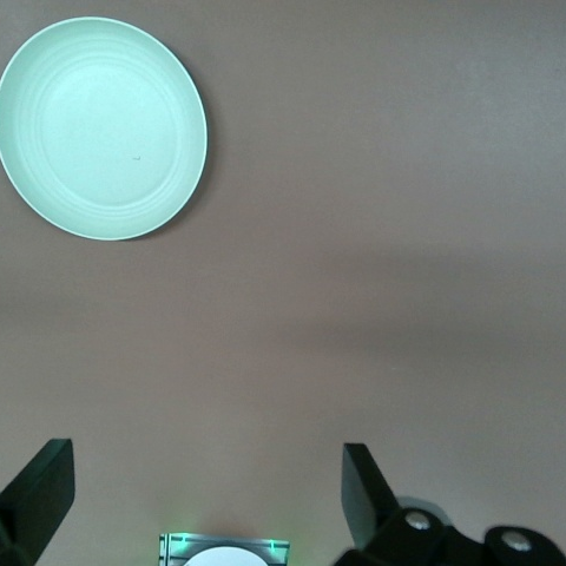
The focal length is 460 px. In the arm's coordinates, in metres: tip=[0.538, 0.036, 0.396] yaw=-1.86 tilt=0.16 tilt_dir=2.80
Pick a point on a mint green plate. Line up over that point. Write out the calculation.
Mint green plate: pixel (101, 130)
Spot straight below the gripper: (232, 242)
Gap right in the image ~ -0.141 m
Gap up in the image ~ 0.129 m
Image right, in the arm's axes = (cos(yaw), sin(yaw)) = (cos(-1.86), sin(-1.86)) = (-0.285, -0.958)
Image up, in the arm's axes = (-sin(yaw), cos(yaw)) = (0.958, -0.285)
Move = gap right * image right + gap up * image up = -0.141 * (-0.285, -0.958) + 0.129 * (0.958, -0.285) = (0.164, 0.098) m
Target = tip + move = (0.538, 0.036) + (0.164, 0.098) = (0.702, 0.134) m
Length of the move = sqrt(0.164**2 + 0.098**2) = 0.191 m
Lined up before moving (within 0.02 m)? 0.191 >= 0.02, so no
